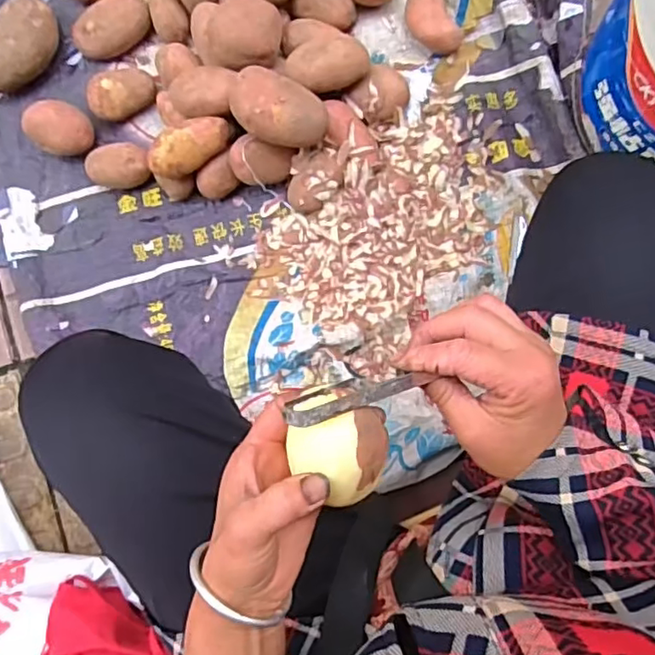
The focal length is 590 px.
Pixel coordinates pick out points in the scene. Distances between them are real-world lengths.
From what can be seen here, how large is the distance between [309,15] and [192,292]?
41.5 centimetres

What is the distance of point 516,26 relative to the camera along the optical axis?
0.789 metres

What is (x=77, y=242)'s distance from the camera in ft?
2.907

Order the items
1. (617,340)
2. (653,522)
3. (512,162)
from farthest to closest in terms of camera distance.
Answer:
(512,162) → (617,340) → (653,522)

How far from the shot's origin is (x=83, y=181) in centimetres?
89.3

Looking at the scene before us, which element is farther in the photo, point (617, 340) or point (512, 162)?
point (512, 162)

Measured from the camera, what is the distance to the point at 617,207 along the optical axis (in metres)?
0.493

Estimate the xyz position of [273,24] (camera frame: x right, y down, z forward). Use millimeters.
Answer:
(-69, -389, 779)

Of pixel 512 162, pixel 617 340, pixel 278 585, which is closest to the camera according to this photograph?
pixel 278 585

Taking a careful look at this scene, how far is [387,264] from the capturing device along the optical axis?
82.1cm

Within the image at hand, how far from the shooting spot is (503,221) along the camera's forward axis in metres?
0.818

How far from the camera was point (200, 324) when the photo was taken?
2.781 ft

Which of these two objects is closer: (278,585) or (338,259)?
(278,585)

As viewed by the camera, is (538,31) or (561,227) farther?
(538,31)

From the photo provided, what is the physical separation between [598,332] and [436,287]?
0.358 metres

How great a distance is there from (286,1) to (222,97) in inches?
6.62

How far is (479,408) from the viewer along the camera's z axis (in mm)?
341

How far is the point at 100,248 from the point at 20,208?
132 mm

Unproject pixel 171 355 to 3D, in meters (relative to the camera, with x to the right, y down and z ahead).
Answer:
(-0.143, 0.027, 0.548)

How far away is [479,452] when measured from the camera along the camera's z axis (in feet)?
1.120

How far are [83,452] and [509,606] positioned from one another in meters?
0.350

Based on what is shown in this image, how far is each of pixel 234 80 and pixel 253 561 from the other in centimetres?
62.1

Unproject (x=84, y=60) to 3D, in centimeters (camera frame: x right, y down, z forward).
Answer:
(-35.3, -38.7, 89.3)
